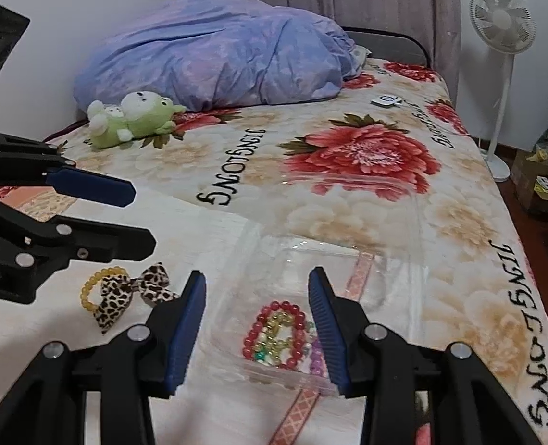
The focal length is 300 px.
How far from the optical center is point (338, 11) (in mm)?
1175

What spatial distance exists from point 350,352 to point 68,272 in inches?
15.16

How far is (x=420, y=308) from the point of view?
25.6 cm

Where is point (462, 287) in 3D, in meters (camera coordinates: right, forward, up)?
(0.209, 0.273, -0.074)

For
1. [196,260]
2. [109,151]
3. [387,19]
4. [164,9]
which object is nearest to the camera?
[196,260]

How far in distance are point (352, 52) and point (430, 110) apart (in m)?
0.521

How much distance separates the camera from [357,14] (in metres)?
1.155

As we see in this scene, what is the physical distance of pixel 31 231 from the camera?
87 mm

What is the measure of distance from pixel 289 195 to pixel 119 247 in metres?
0.303

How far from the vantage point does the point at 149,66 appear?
0.671 m

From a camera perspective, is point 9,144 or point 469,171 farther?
point 469,171

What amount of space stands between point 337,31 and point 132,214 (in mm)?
988

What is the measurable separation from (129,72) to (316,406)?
84.3cm

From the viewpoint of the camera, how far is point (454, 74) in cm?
109.5

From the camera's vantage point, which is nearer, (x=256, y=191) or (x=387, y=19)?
(x=256, y=191)

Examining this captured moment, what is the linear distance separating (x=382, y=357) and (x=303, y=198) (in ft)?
1.127

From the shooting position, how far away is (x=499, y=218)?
0.382 meters

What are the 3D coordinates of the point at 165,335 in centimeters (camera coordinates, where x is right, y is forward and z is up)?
(-3.2, 8.0, -3.5)

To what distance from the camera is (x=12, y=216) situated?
84 mm

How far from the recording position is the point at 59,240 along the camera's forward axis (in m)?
0.097

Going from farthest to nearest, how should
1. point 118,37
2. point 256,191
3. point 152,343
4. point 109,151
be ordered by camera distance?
point 118,37 → point 109,151 → point 256,191 → point 152,343

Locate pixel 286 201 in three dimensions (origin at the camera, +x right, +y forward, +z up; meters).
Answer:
(0.017, 0.404, 0.029)

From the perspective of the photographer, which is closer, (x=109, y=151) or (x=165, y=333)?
(x=165, y=333)
